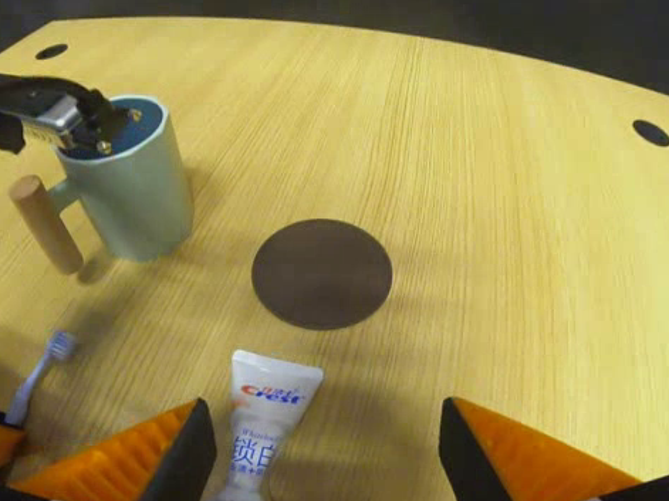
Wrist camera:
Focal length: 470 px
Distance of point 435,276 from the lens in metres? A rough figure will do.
0.31 metres
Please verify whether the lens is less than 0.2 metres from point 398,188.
No
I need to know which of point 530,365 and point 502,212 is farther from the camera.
Point 502,212
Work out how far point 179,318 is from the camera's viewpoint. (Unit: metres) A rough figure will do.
0.28 metres
